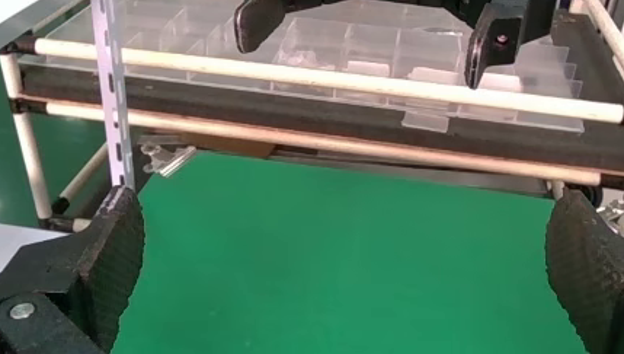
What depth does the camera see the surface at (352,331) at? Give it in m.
About 0.615 meters.
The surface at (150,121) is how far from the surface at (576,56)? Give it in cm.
About 76.7 centimeters.
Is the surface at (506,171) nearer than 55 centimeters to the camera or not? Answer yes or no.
No.
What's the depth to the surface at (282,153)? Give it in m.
About 1.055 meters.
